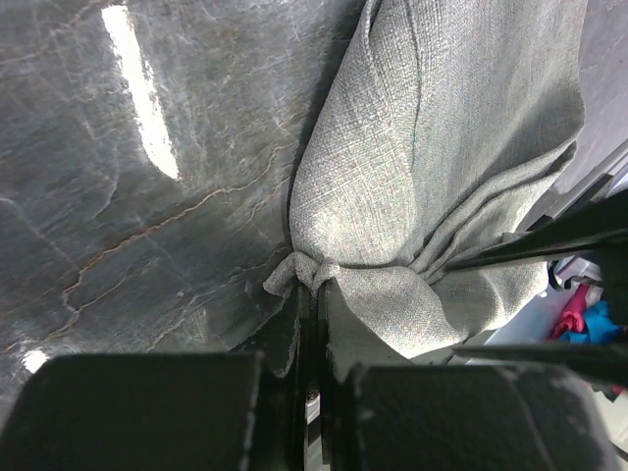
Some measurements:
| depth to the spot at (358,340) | 8.5 cm |
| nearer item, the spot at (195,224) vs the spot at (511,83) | the spot at (195,224) |
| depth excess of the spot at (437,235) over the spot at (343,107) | 9.1 cm |
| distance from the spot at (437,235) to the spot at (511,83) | 9.1 cm |
